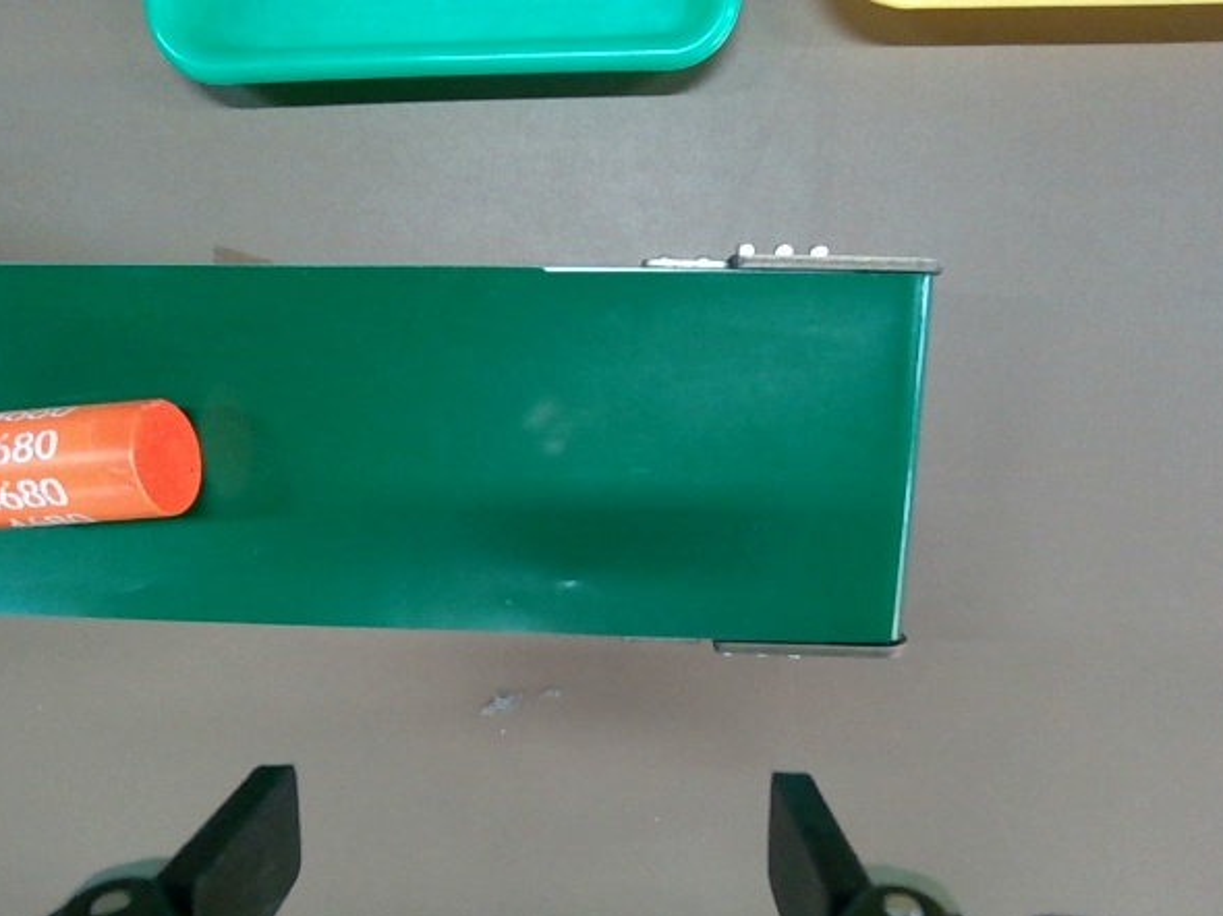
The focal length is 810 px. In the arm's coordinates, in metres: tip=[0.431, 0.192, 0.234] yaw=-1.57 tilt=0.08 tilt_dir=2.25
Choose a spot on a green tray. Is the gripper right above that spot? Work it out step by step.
Green tray: at (218, 40)
Where the gripper would land: (588, 578)
Gap right in the picture ≈ -0.168 m
Gap up in the picture ≈ 0.233 m
Picture right, in the arm's axes = (cos(yaw), sin(yaw)) = (cos(-1.57), sin(-1.57)) = (0.001, -1.000)
Picture up, in the arm's axes = (-sin(yaw), cos(yaw)) = (1.000, 0.001)
Move = gap right * picture right + gap up * picture up = -0.168 * (0.001, -1.000) + 0.233 * (1.000, 0.001) = (0.233, 0.168) m
Target = tip + move = (0.431, 0.192) + (0.233, 0.168) = (0.664, 0.360) m
Distance to move = sqrt(0.233^2 + 0.168^2) = 0.287 m
Lined up (within 0.02 m)? 0.287 >= 0.02, so no
